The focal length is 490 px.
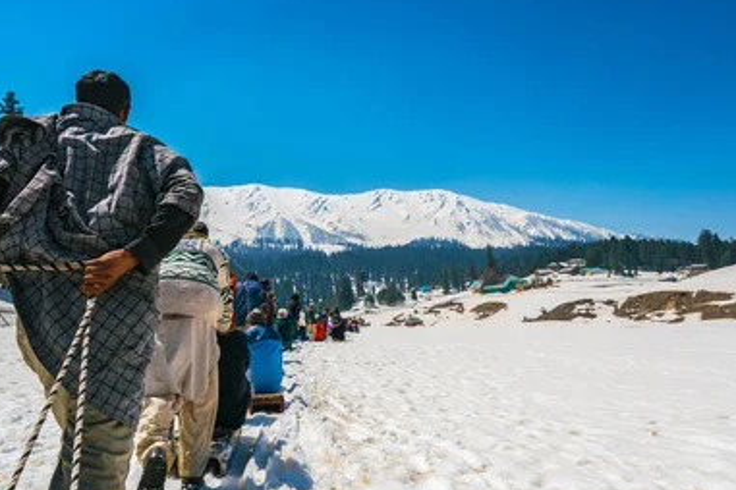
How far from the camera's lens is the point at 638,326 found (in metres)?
31.9

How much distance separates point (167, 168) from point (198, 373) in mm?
1956

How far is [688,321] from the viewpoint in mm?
34830

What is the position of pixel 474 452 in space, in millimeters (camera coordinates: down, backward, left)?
(1897, -4533, -965)

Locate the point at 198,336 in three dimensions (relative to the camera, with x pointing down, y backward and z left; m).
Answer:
(0.68, -3.64, 1.27)

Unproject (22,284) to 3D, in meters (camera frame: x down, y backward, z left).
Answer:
(0.17, -2.09, 1.48)

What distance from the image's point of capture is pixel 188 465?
3.70 meters

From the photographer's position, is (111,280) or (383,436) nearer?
(111,280)

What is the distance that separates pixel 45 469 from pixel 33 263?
298 cm

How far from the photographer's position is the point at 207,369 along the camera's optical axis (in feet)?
12.2

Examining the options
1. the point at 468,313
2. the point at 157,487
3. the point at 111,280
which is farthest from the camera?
the point at 468,313

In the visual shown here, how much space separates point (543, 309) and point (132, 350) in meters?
56.8

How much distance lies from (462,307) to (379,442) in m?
69.8

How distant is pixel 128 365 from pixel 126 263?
45cm

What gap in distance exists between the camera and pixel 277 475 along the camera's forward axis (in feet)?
12.9

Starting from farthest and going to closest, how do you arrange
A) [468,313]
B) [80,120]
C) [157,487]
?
[468,313] → [157,487] → [80,120]

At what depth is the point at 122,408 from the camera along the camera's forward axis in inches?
78.6

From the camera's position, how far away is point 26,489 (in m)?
3.65

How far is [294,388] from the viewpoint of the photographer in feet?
28.4

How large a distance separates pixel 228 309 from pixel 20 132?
2277 mm

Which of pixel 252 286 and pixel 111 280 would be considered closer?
pixel 111 280

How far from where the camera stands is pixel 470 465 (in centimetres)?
414

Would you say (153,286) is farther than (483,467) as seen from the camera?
No
